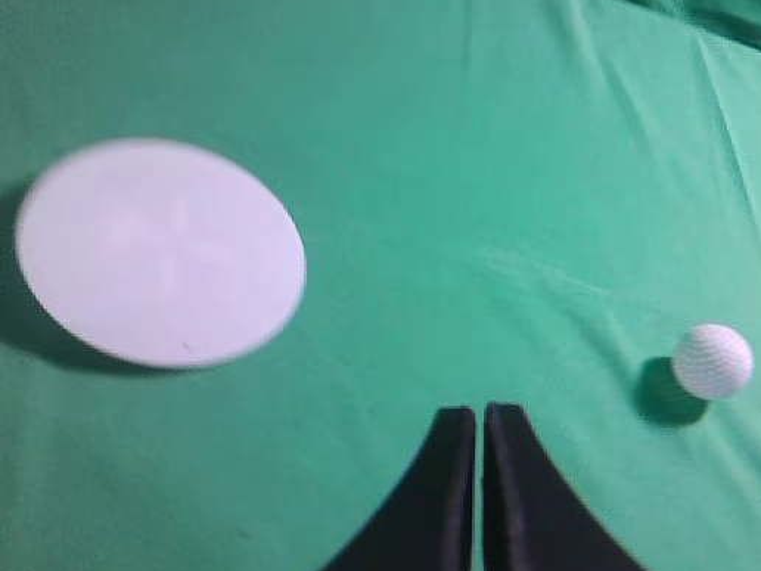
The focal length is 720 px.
the white round plate at 158,251 depth along approach from the fingertips = 20.5 centimetres
the white round plate at 158,251 L/R of the fingertips = left
depth of the ball at 713,362 = 37.0 centimetres
the ball at 713,362 horizontal side vs hand = right
